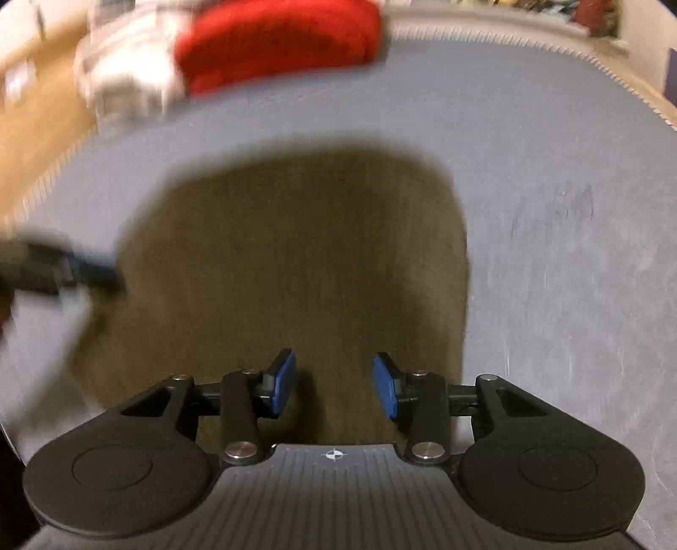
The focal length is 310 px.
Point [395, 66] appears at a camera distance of 66.5 cm.
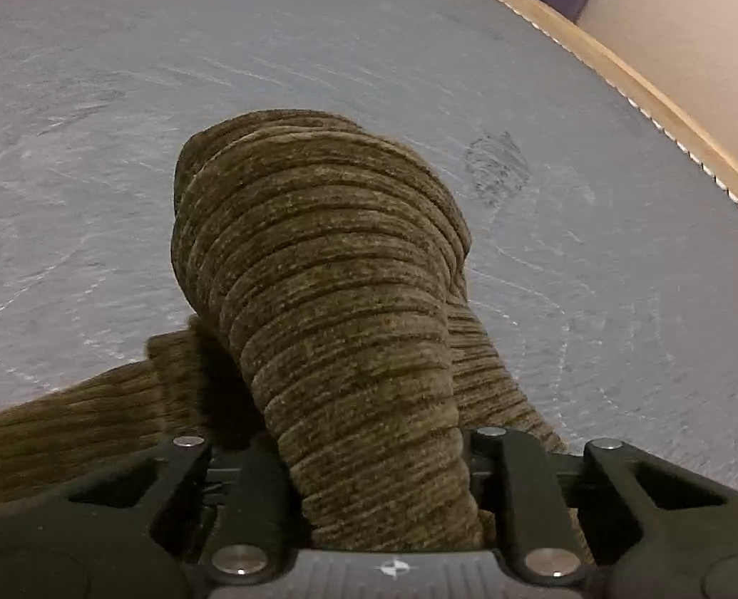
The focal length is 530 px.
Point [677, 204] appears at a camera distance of 63.2 cm.
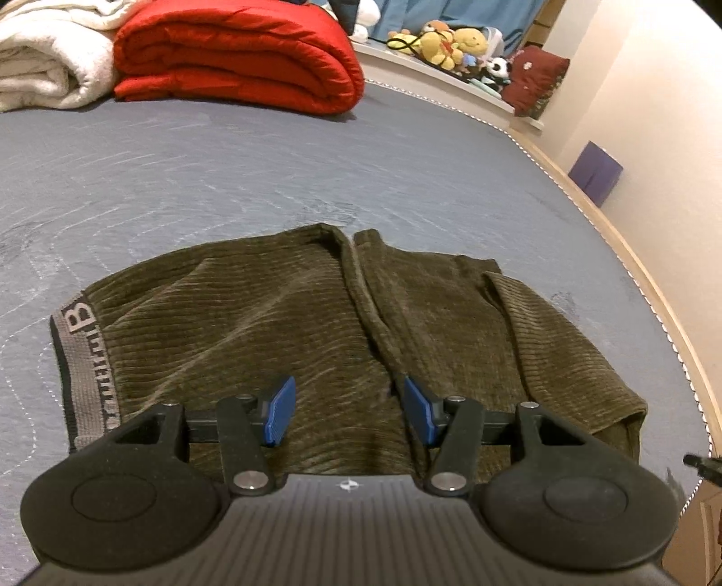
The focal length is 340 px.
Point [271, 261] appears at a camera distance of 33.8 cm.
